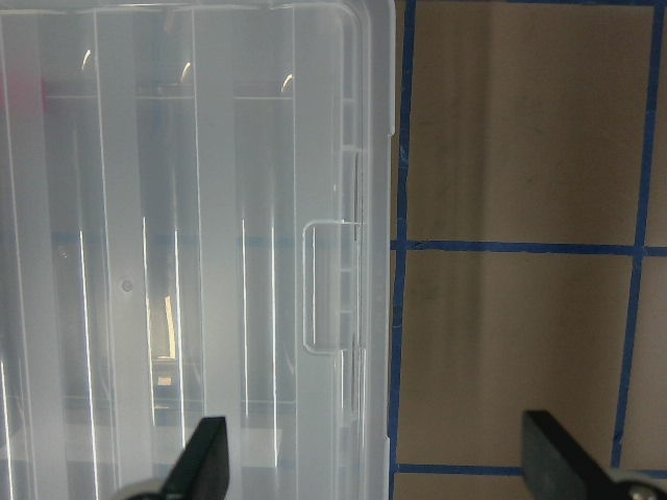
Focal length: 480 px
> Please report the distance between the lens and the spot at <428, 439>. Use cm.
roughly 51.1 cm
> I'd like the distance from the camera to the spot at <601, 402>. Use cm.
roughly 50.2 cm
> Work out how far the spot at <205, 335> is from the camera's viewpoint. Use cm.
roughly 43.3 cm
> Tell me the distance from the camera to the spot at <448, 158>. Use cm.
roughly 47.1 cm
